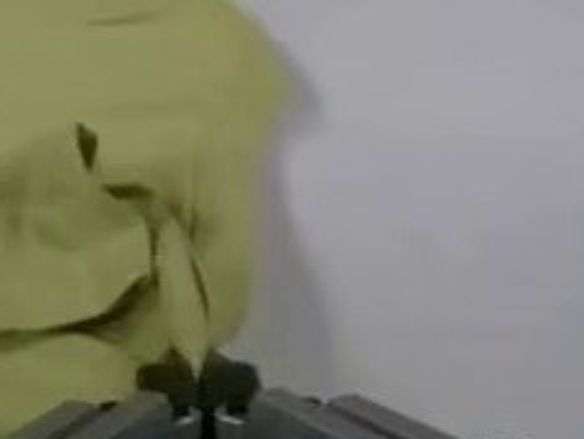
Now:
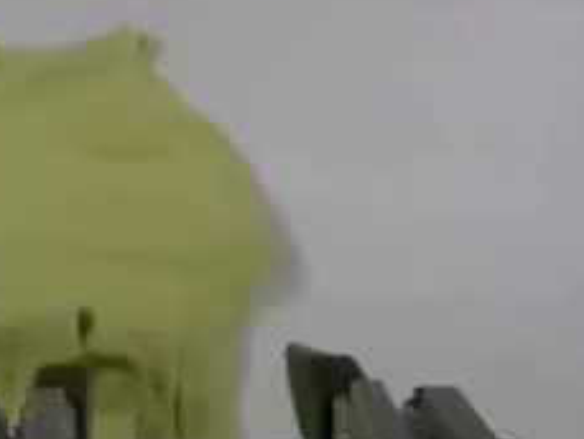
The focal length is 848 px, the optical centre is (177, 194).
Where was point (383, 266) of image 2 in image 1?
[383, 209]
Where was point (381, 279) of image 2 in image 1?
[382, 225]
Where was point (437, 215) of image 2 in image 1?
[445, 138]
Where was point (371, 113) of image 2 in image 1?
[352, 27]
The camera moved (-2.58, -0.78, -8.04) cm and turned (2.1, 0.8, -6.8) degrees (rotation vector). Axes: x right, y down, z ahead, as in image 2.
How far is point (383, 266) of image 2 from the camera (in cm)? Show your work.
Match in image 1: (383, 209)
Lens distortion: small
Without the rotation = (383, 209) rotated by (-2.1, -0.8, 6.8) degrees = (366, 264)
Parallax in x = 366 - 383 = -17 px
Pixels from centre = 366 - 177 = 189 px
Depth = (focal length * move right - pixels from centre * move ahead) / parallax = (848 * (-2.58) - 189 * (-8.04)) / (-17) = (-2187.84 - (-1519.56)) / (-17) = -668.28 / (-17) = 39.3 cm
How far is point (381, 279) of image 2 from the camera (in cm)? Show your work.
Match in image 1: (382, 225)
Lens distortion: small
Without the rotation = (382, 225) rotated by (-2.1, -0.8, 6.8) degrees = (363, 279)
Parallax in x = 363 - 381 = -18 px
Pixels from centre = 363 - 177 = 186 px
Depth = (focal length * move right - pixels from centre * move ahead) / parallax = (848 * (-2.58) - 186 * (-8.04)) / (-18) = (-2187.84 - (-1495.44)) / (-18) = -692.4 / (-18) = 38.5 cm
